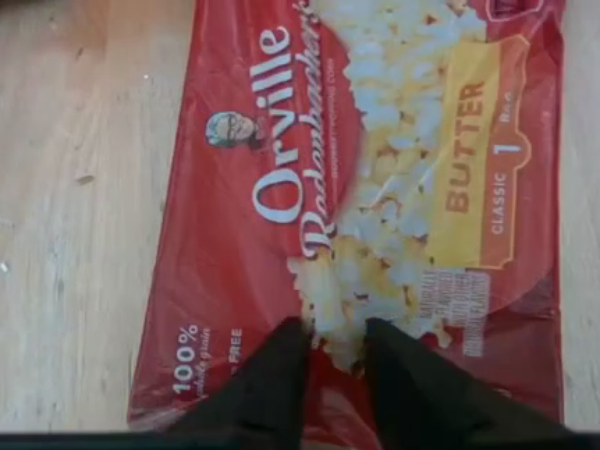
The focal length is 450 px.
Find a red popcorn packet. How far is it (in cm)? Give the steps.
Pixel: (362, 204)
Endpoints: (159, 246), (557, 249)
Apparent size = √((557 − 159)² + (249 − 246)²) = 398 px
Actual size ≈ 8.5 cm
Depth = focal length × actual size / apparent size = 450 × 8.5 / 398 = 9.6 cm
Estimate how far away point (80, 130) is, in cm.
11.8
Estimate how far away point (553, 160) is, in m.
0.10
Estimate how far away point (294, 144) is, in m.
0.10
